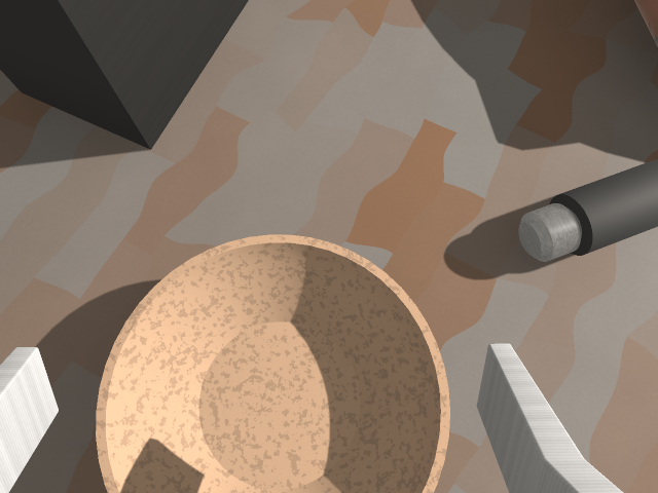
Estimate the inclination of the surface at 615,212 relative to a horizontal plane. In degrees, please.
16°
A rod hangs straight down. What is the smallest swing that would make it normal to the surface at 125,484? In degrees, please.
57°
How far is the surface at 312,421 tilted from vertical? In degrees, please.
90°
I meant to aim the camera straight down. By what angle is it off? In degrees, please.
18°
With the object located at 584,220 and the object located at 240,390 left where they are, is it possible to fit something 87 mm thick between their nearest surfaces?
no
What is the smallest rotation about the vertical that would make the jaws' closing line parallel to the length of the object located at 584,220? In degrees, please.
20°
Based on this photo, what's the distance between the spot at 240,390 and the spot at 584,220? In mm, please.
112 mm
